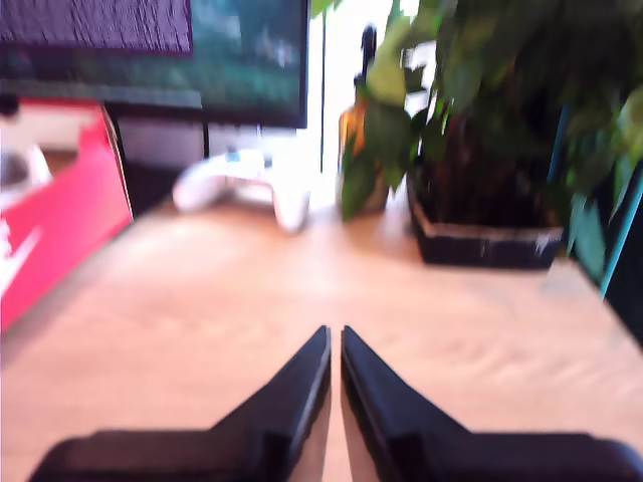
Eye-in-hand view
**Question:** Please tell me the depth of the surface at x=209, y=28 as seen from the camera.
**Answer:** Close to 384mm.

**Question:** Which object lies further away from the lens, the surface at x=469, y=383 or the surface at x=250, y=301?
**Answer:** That would be the surface at x=250, y=301.

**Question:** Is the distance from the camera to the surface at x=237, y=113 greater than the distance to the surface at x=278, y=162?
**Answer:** No

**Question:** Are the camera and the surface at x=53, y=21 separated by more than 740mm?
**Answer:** No

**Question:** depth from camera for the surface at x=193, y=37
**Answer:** About 389mm.

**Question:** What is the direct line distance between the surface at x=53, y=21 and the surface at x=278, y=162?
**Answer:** ~244mm

